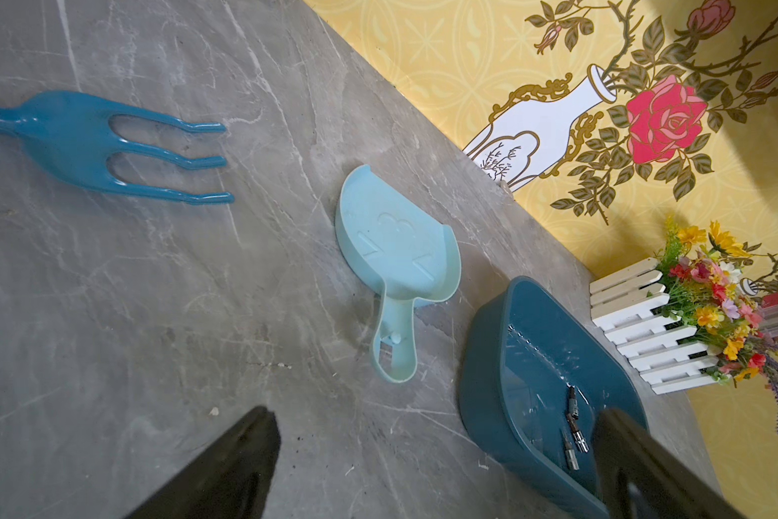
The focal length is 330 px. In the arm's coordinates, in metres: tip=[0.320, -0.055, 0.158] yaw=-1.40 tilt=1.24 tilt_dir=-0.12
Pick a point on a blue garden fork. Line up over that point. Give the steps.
Blue garden fork: at (60, 122)
Where the gripper would land: (255, 472)
Offset right in the image ≈ -0.160 m
Offset up in the image ≈ 0.147 m
Image right, in the arm's axes = (cos(yaw), sin(yaw)) = (cos(-1.40), sin(-1.40)) = (0.170, -0.985)
Image up, in the arm's axes = (-sin(yaw), cos(yaw)) = (0.985, 0.170)
Move = offset right * image right + offset up * image up = -0.160 * (0.170, -0.985) + 0.147 * (0.985, 0.170) = (0.118, 0.183) m
Goal = tip + move = (0.320, -0.055) + (0.118, 0.183) = (0.438, 0.128) m
Length of the move = sqrt(0.118^2 + 0.183^2) = 0.218 m
Lined up already (within 0.02 m)? 0.218 >= 0.02, so no
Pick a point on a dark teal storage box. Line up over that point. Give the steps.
Dark teal storage box: at (532, 351)
Where the gripper would land: (255, 472)
Offset right in the image ≈ 0.288 m
Offset up in the image ≈ 0.133 m
Image right, in the arm's axes = (cos(yaw), sin(yaw)) = (cos(-1.40), sin(-1.40)) = (0.170, -0.985)
Image up, in the arm's axes = (-sin(yaw), cos(yaw)) = (0.985, 0.170)
Move = offset right * image right + offset up * image up = 0.288 * (0.170, -0.985) + 0.133 * (0.985, 0.170) = (0.180, -0.261) m
Goal = tip + move = (0.320, -0.055) + (0.180, -0.261) = (0.500, -0.316) m
Length of the move = sqrt(0.180^2 + (-0.261)^2) = 0.317 m
Lined up already (within 0.02 m)? 0.317 >= 0.02, so no
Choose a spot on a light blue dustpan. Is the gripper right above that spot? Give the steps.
Light blue dustpan: at (399, 249)
Where the gripper would land: (255, 472)
Offset right in the image ≈ 0.085 m
Offset up in the image ≈ 0.185 m
Image right, in the arm's axes = (cos(yaw), sin(yaw)) = (cos(-1.40), sin(-1.40)) = (0.170, -0.985)
Image up, in the arm's axes = (-sin(yaw), cos(yaw)) = (0.985, 0.170)
Move = offset right * image right + offset up * image up = 0.085 * (0.170, -0.985) + 0.185 * (0.985, 0.170) = (0.197, -0.052) m
Goal = tip + move = (0.320, -0.055) + (0.197, -0.052) = (0.517, -0.107) m
Length of the move = sqrt(0.197^2 + (-0.052)^2) = 0.204 m
Lined up (within 0.02 m)? 0.204 >= 0.02, so no
